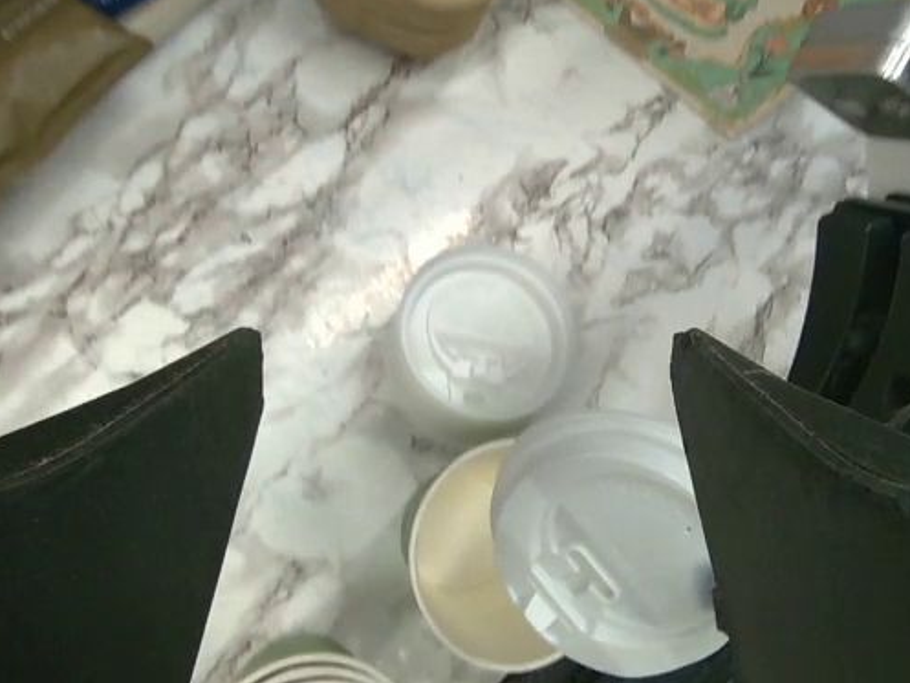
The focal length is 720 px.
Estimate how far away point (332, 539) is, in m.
0.373
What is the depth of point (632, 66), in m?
0.513
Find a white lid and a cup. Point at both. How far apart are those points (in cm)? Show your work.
White lid: at (482, 326), depth ≈ 36.7 cm
Cup: at (458, 585), depth ≈ 28.7 cm
Difference in the image plane ≈ 9.6 cm
Depth difference = 36.7 − 28.7 = 8.0 cm
Distance = √(difference in the image plane² + depth difference²) = √(9.6² + 8.0²) = 12.5 cm
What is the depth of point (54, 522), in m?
0.078
